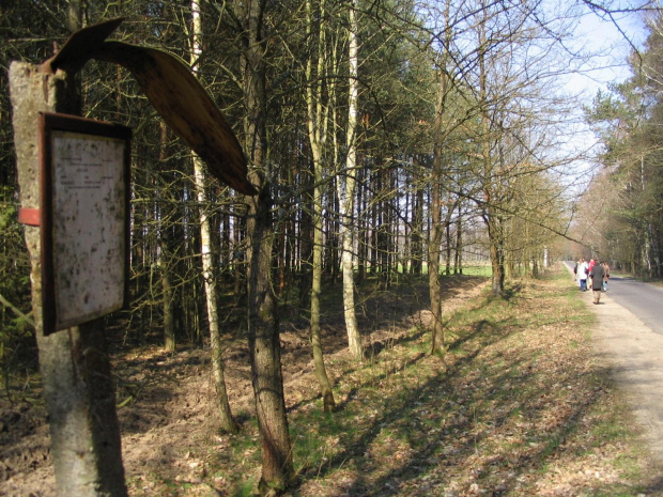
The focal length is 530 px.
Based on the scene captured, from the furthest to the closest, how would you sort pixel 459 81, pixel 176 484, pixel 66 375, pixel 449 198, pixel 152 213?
1. pixel 449 198
2. pixel 152 213
3. pixel 176 484
4. pixel 459 81
5. pixel 66 375

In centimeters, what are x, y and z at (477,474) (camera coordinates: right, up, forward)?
(174, -269, 625)

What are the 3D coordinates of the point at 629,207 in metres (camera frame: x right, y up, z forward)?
(22.57, 3.08, 39.78)

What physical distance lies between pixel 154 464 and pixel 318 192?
14.8ft

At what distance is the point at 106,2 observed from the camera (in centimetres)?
684

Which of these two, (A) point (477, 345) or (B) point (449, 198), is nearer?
(B) point (449, 198)

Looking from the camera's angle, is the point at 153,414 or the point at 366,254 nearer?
the point at 366,254

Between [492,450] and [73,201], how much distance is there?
6649 mm

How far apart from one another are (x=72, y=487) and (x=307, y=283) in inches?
572

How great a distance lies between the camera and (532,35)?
8430 mm

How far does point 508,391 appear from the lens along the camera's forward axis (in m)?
9.56

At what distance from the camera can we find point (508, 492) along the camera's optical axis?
5.61 meters

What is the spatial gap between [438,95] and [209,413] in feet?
26.8

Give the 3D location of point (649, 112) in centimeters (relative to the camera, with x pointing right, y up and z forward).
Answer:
(1690, 721, 2789)

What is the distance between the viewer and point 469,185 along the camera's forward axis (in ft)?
36.7

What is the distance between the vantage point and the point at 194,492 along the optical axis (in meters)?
6.13

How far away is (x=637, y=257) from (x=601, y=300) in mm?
32340

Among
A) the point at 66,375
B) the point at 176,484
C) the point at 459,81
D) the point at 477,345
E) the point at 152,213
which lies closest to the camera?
the point at 66,375

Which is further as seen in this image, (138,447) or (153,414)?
(153,414)

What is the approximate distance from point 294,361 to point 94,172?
11.4 metres

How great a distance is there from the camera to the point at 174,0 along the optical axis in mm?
6316

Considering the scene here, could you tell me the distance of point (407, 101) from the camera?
10.7m

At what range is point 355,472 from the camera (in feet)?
22.3
